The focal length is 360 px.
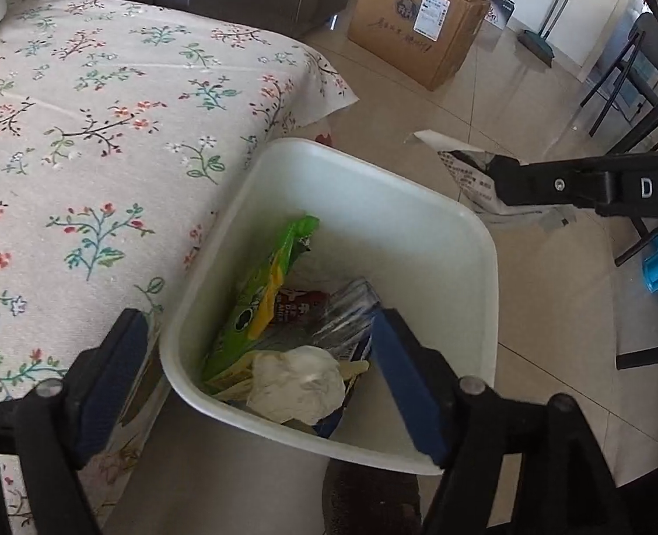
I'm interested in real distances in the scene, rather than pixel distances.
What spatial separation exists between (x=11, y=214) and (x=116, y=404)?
0.137 meters

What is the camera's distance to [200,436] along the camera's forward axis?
382 mm

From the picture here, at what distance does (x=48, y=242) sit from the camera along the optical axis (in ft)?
0.439

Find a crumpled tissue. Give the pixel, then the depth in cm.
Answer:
[304,383], 28.0 cm

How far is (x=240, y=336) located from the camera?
29.0cm

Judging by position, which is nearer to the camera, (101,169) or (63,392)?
(63,392)

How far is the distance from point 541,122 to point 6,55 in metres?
1.514

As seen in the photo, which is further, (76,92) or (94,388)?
(76,92)

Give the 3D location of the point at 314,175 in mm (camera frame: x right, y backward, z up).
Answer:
(-12, -305, 79)

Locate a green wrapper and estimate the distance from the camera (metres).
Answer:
[269, 299], 0.275 metres

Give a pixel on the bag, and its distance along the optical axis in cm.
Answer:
(467, 176), 16.3 cm

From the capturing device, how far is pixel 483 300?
274 millimetres

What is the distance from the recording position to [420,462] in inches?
7.54

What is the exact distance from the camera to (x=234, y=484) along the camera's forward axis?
36.9 cm

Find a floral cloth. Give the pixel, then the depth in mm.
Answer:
(41, 158), 152 mm

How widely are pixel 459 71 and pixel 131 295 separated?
1308mm

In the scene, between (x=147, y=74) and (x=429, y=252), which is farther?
(x=429, y=252)

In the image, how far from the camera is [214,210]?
0.182m

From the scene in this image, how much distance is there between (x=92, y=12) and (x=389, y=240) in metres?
0.396

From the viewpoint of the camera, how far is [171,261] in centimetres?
15.7

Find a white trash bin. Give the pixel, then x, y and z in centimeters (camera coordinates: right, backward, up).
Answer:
(461, 228), at (12.3, -31.2, 3.2)

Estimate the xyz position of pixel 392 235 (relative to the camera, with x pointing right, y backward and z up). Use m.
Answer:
(0.062, -0.344, 0.029)
